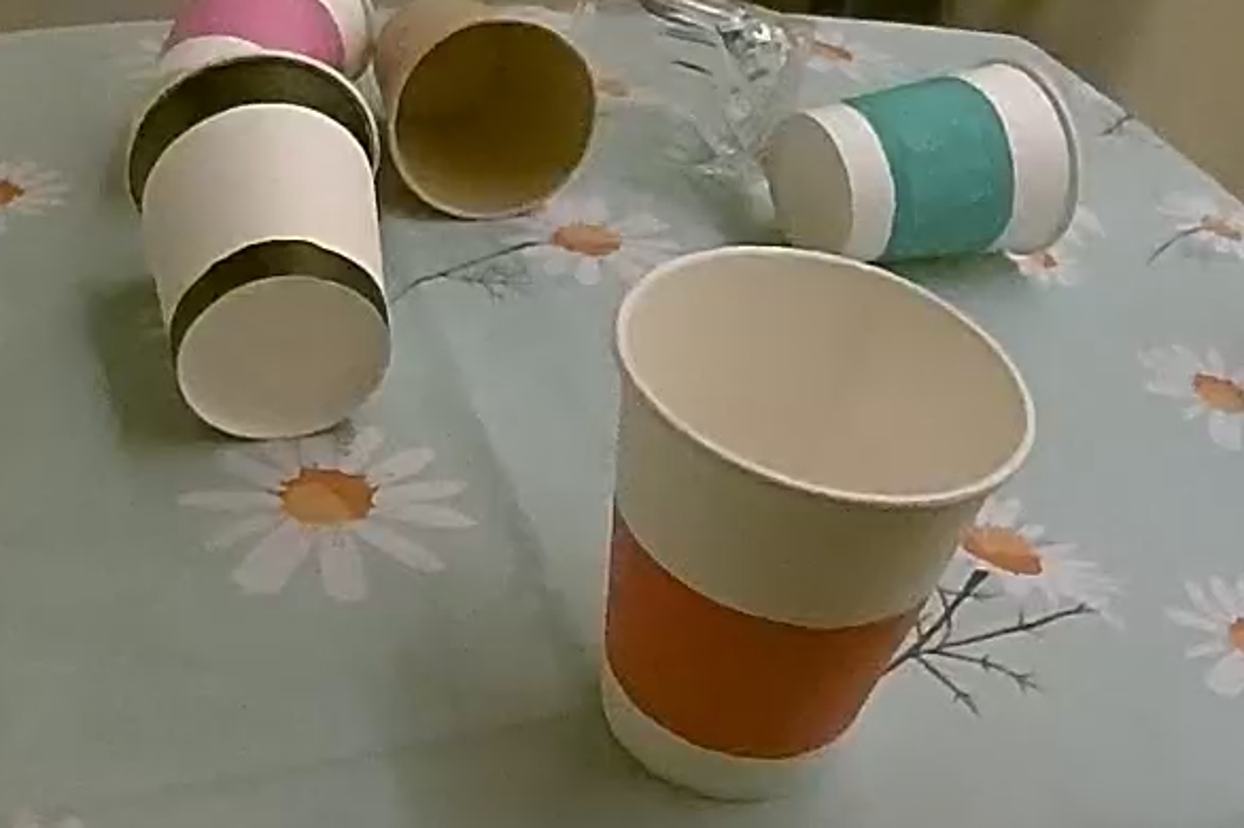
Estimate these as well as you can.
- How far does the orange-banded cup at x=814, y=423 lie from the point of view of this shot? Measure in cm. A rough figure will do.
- 25 centimeters, roughly.
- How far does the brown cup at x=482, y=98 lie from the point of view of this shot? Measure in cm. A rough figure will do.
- 42 centimeters, roughly.
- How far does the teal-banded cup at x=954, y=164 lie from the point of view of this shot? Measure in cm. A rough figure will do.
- 41 centimeters, roughly.
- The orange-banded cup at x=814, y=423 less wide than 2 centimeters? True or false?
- False.
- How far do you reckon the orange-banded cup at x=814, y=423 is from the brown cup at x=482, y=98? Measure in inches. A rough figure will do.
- Roughly 9 inches in a straight line.
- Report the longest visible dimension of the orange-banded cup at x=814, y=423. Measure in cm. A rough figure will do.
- Roughly 10 centimeters.
